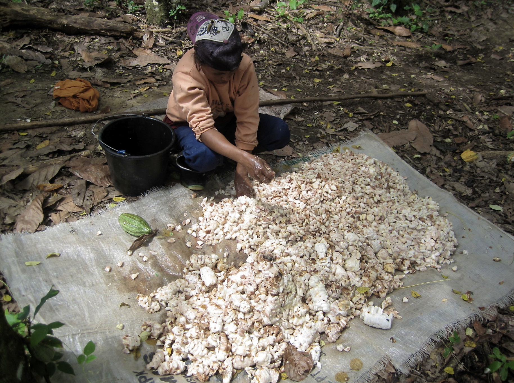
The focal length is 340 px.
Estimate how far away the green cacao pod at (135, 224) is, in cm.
206.4
